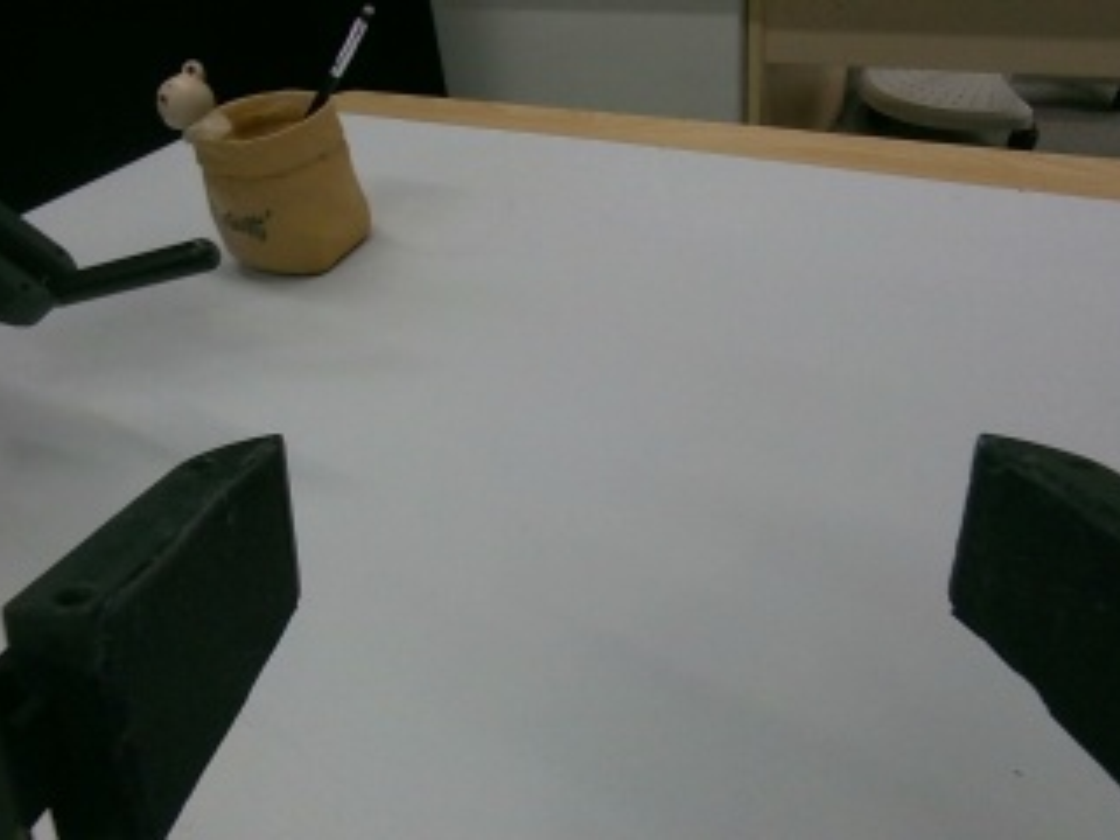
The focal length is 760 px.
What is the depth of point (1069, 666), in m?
0.079
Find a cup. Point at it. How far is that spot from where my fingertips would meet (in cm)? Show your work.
Where the fingertips would meet: at (615, 463), depth ≈ 11.2 cm
Cup: at (292, 211), depth ≈ 38.8 cm
Forward = object depth - fingertip depth = 38.8 - 11.2 = 27.6 cm
Right of the fingertips ≈ -14.3 cm
Down from the fingertips ≈ -11.2 cm
Distance = √(forward² + right² + down²) = √(27.6² + (-14.3)² + (-11.2)²) = 33.0 cm
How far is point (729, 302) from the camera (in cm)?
33.9
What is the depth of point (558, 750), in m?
0.196
